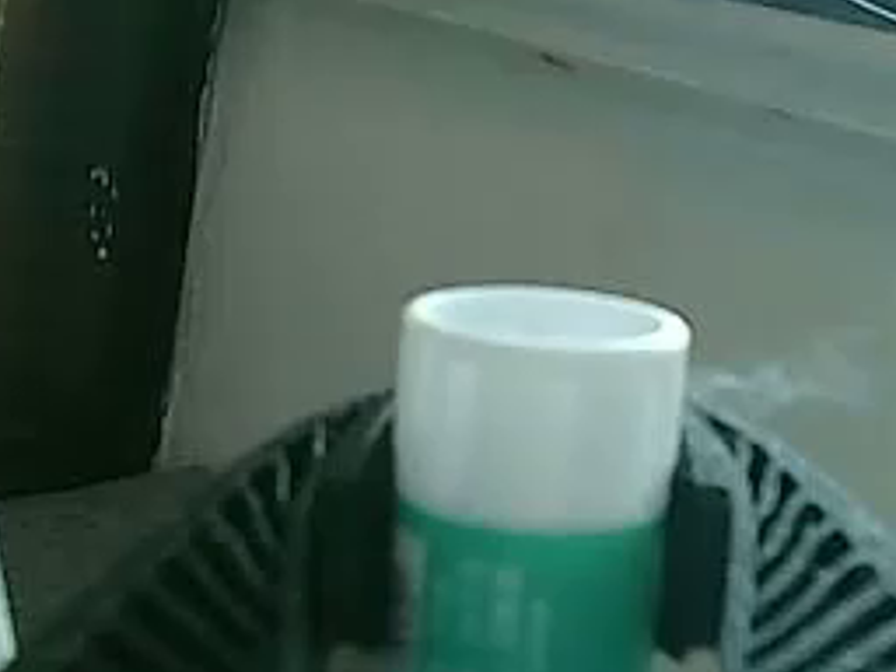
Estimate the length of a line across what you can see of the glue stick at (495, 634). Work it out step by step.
Physical size ~ 1.9 cm
Endpoints: (402, 627), (653, 646)
Size in pixels = sqrt((653 - 402)**2 + (646 - 627)**2) = 252 px
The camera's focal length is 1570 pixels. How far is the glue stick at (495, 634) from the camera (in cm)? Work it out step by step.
Distance = focal length * physical size / size in pixels = 1570 * 1.9 / 252 = 11.8 cm
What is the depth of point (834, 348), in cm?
48.9
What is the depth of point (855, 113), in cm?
44.7
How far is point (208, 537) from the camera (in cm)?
10.6
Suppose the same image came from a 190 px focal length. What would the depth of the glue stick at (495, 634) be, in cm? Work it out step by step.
Distance = focal length * physical size / size in pixels = 190 * 1.9 / 252 = 1.4 cm
